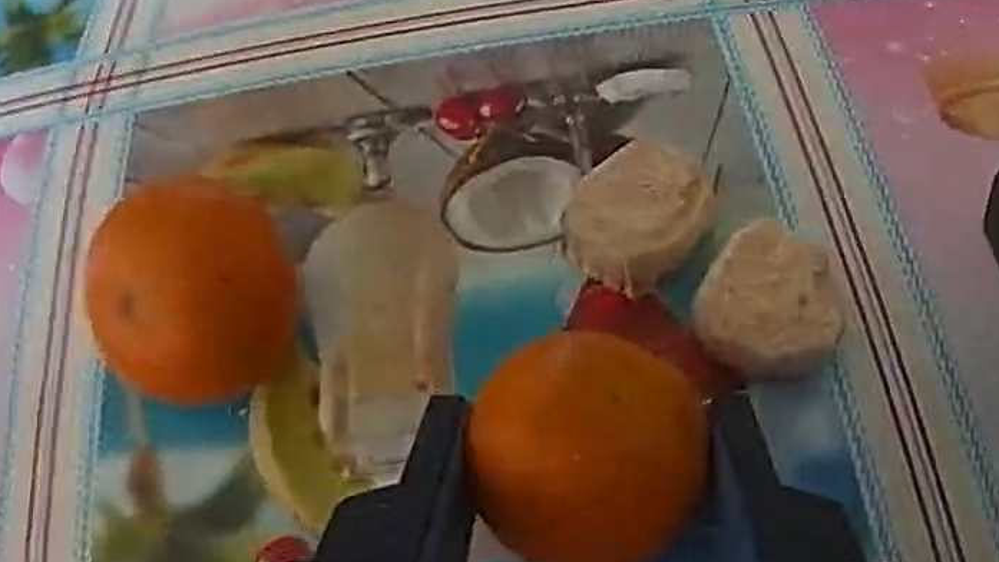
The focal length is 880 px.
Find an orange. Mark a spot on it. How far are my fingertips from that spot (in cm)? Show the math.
Where the fingertips would meet: pixel (580, 432), depth ~ 13.1 cm
Orange: pixel (588, 450), depth ~ 10.2 cm
Forward = object depth - fingertip depth = 10.2 - 13.1 = -2.9 cm
Right of the fingertips ~ 0.1 cm
Down from the fingertips ~ -0.5 cm
Distance = sqrt(forward**2 + right**2 + down**2) = sqrt((-2.9)**2 + 0.1**2 + (-0.5)**2) = 2.9 cm
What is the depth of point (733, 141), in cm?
16.2
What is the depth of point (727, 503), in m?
0.100
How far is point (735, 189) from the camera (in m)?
0.156
